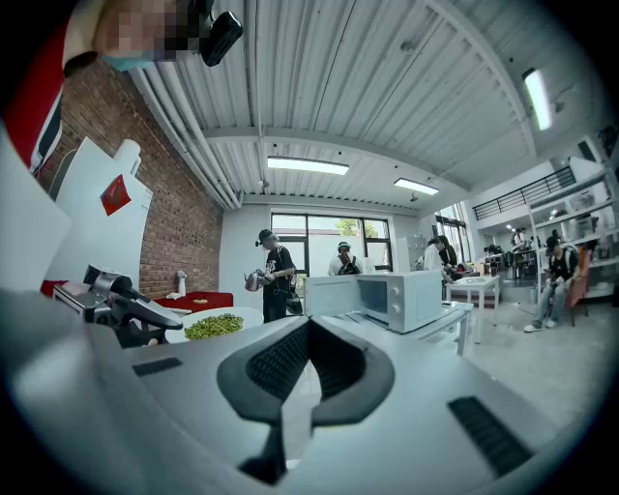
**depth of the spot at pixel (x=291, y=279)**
Measured from the camera, the spot at pixel (x=291, y=279) is 1.471 meters away.

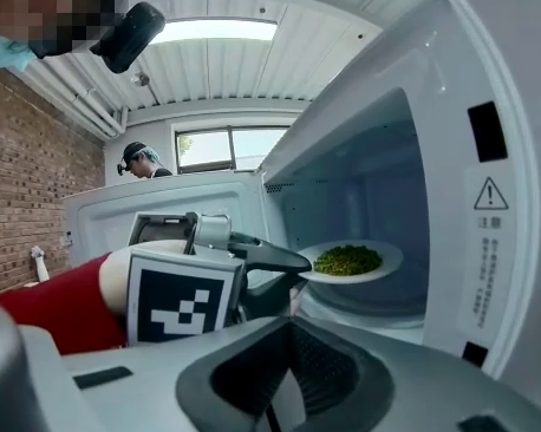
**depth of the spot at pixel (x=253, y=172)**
Measured from the camera, the spot at pixel (x=253, y=172) is 0.283 meters away.

